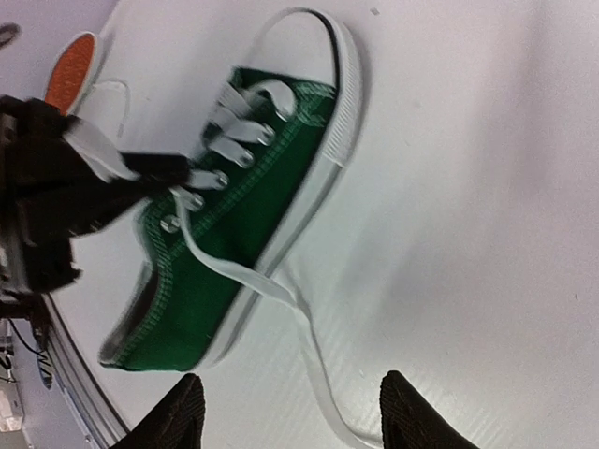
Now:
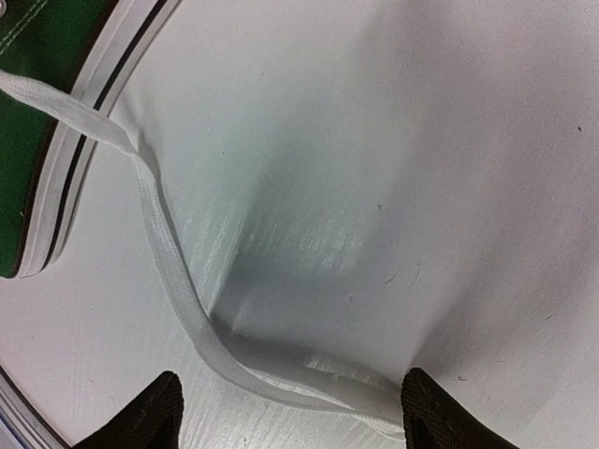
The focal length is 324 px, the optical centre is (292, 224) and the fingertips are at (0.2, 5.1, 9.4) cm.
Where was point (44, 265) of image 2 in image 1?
[212, 364]
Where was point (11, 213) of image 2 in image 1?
[199, 334]
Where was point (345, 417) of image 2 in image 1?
out of view
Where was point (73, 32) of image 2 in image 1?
[253, 228]
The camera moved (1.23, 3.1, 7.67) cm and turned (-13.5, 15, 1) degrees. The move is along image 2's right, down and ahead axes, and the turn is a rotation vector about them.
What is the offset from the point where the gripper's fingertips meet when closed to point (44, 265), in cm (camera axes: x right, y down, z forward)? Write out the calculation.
In image 1: (212, 364)
Lens distortion: too large to triangulate
Depth ≈ 12.5 cm
Right of the camera ≈ -12.1 cm
Down from the camera ≈ 2.0 cm
Offset = (right, down, depth) - fingertips = (-12.1, 2.0, 12.5) - (0.2, 5.1, 9.4) = (-12.3, -3.1, 3.1) cm
Would the fingertips close on that exact spot? no
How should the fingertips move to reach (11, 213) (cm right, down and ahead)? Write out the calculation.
In image 1: (199, 334)
Lens distortion: too large to triangulate
Depth ≈ 9.7 cm
Right of the camera ≈ -11.4 cm
Down from the camera ≈ -0.4 cm
Offset = (right, down, depth) - fingertips = (-11.4, -0.4, 9.7) - (0.2, 5.1, 9.4) = (-11.6, -5.5, 0.3) cm
Would the fingertips close on that exact spot? no
